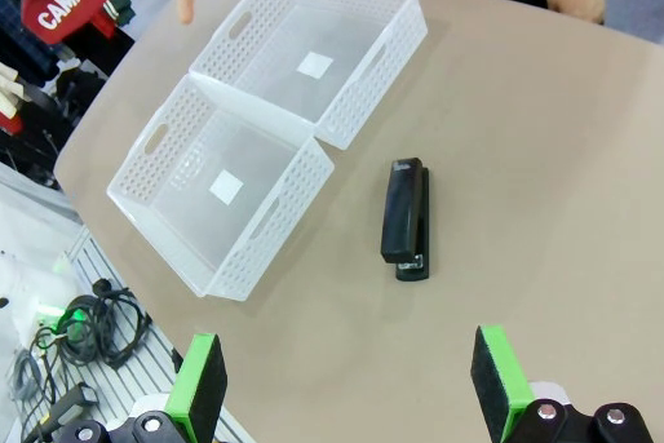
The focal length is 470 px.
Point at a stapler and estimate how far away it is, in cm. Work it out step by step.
Location: (406, 218)
Edge pixels: (405, 159), (405, 280)
Span in pixels = 280 − 159 = 121 px
Actual span ≈ 11.9 cm
Distance from the camera = focal length × actual span / span in pixels = 470 × 11.9 / 121 = 46.2 cm
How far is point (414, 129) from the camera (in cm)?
51.9
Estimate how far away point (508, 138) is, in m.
0.461
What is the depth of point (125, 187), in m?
0.645
